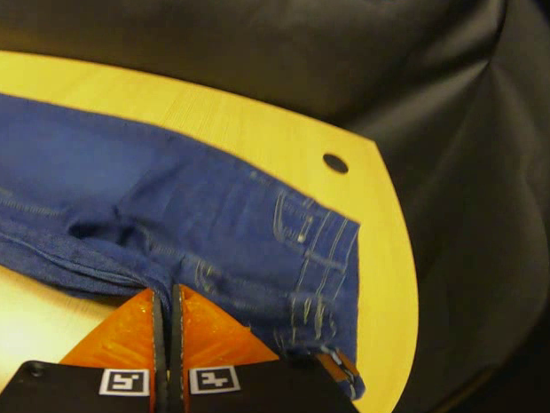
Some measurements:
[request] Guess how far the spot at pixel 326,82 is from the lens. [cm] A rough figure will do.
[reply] 56 cm
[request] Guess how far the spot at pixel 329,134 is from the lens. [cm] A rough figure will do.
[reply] 60 cm
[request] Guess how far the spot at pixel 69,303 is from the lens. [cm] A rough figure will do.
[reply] 19 cm
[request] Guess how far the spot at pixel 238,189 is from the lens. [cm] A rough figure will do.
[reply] 36 cm
